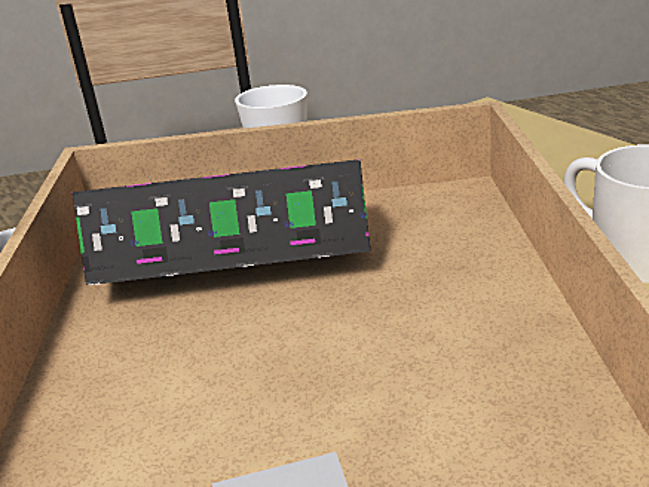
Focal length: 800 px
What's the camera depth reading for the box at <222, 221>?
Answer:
59.7 centimetres
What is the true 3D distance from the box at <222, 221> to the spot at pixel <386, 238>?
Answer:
15.1 centimetres
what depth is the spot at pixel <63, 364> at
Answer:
56.4 centimetres
